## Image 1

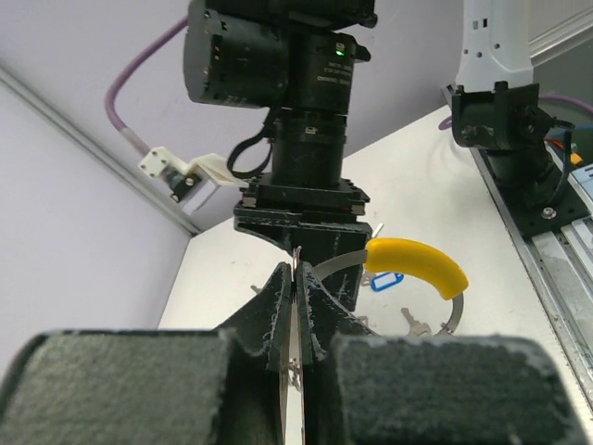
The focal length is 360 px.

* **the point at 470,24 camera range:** 14.9 in
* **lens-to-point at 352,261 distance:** 10.8 in
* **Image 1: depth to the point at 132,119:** 31.5 in
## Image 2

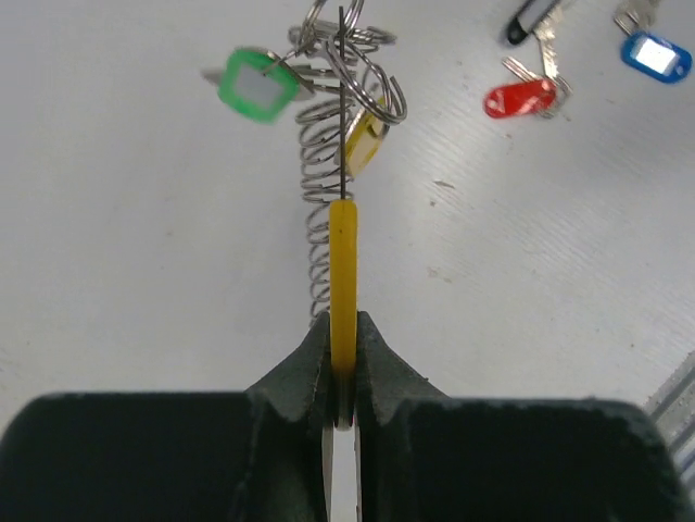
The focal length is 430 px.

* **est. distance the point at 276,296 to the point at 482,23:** 10.0 in
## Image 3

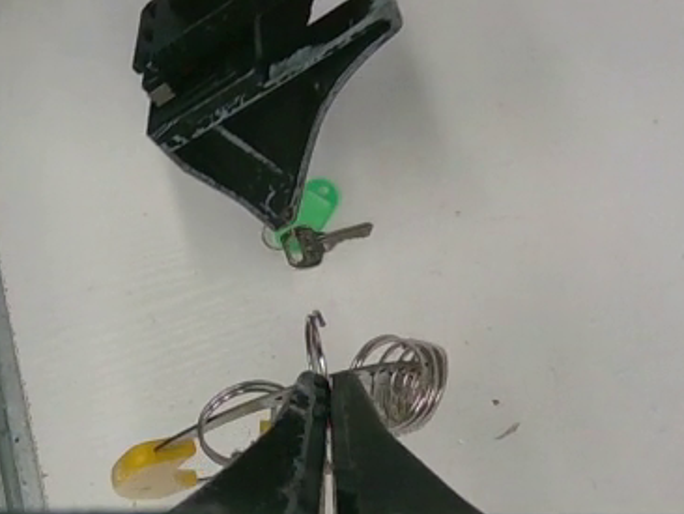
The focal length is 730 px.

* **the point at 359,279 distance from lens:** 15.8 in
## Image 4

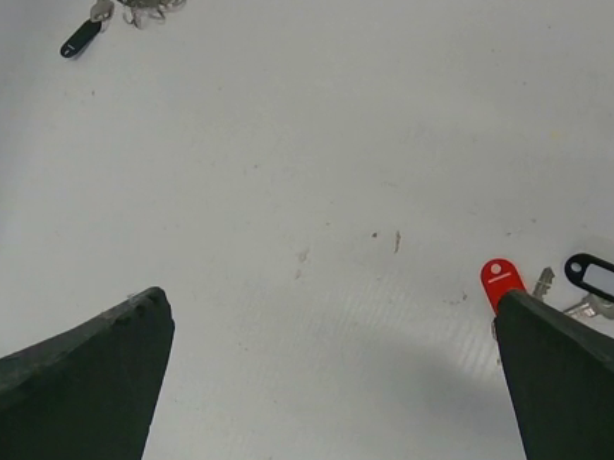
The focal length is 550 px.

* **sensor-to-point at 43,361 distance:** 3.7 in
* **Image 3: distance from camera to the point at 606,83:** 18.3 in
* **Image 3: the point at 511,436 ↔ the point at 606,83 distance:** 9.3 in
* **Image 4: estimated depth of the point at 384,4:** 16.1 in
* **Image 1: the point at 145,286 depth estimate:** 33.4 in
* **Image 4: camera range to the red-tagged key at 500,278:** 12.8 in
